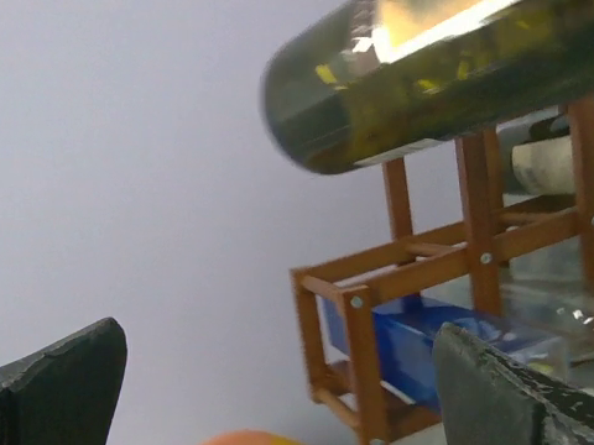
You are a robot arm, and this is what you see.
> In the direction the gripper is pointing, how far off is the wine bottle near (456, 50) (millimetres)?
97 millimetres.
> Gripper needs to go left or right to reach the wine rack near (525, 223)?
Right.
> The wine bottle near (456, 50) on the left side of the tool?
No.
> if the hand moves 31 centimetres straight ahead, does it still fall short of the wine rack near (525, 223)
No.
